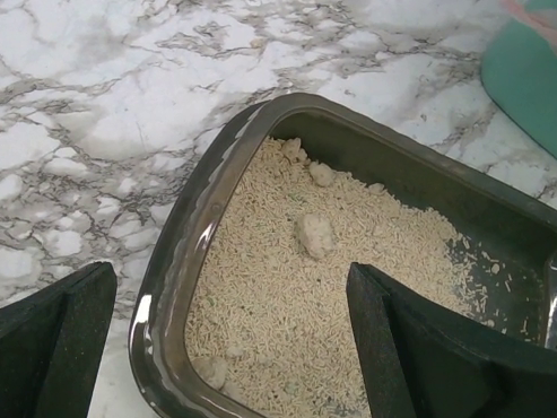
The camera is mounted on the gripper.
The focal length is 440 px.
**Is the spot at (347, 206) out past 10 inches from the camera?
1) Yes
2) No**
1

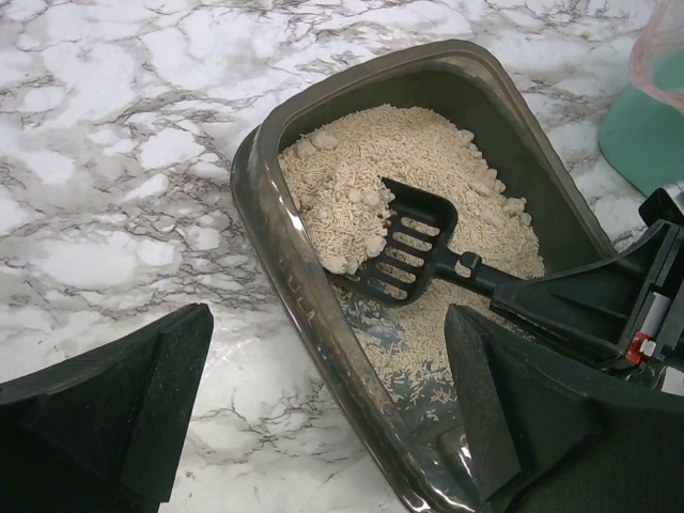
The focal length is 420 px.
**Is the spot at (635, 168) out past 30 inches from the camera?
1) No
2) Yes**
1

